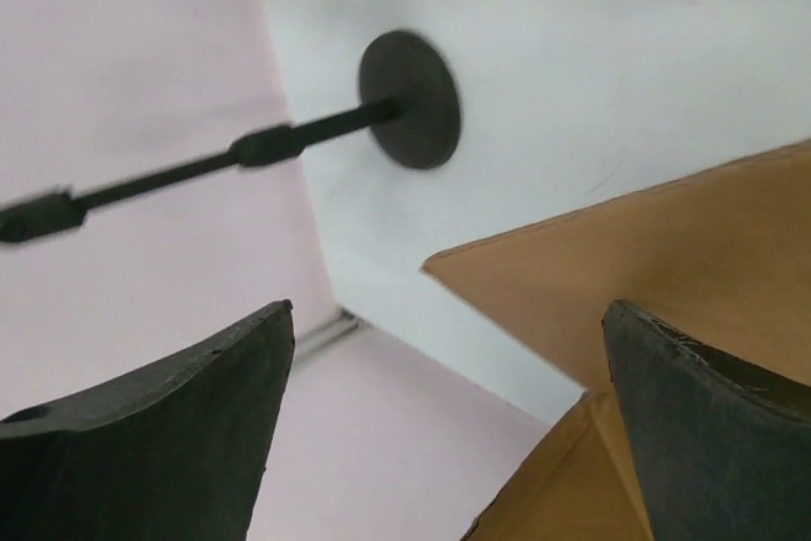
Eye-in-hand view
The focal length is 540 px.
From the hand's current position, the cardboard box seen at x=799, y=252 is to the right.
